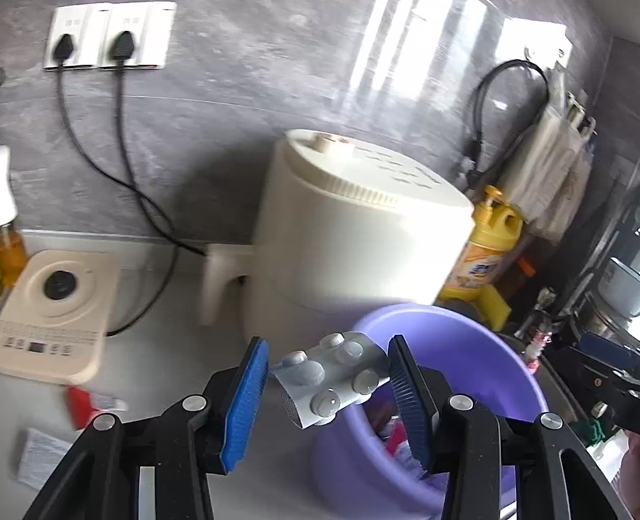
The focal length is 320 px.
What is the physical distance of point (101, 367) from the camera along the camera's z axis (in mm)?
290

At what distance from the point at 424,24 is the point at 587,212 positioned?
53.1 cm

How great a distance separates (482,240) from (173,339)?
52.6 centimetres

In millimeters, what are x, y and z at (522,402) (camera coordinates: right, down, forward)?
(186, 131, 226)

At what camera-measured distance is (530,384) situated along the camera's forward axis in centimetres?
22.8

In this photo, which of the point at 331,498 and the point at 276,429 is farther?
the point at 276,429

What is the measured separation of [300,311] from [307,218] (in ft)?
0.296

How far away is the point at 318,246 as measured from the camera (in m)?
0.255

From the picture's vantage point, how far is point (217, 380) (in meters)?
0.091

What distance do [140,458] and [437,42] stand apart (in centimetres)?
53.0

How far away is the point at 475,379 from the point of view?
11.03 inches

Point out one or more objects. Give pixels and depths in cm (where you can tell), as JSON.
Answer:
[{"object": "silver pill blister pack", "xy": [332, 379], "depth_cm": 11.3}, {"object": "cream air fryer", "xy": [356, 222], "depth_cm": 24.0}, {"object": "purple trash bin", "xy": [454, 341], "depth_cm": 28.7}, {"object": "white paper packet", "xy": [40, 456]}, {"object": "red-and-white tube", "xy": [92, 402], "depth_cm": 23.7}]

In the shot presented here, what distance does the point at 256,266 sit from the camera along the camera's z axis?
329 millimetres

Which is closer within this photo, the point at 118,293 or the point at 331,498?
the point at 331,498

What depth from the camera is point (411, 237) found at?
0.257 m

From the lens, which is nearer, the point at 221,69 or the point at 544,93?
the point at 221,69

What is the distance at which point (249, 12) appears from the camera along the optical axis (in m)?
0.292

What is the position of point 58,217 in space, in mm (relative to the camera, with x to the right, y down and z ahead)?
(-401, -67, 361)
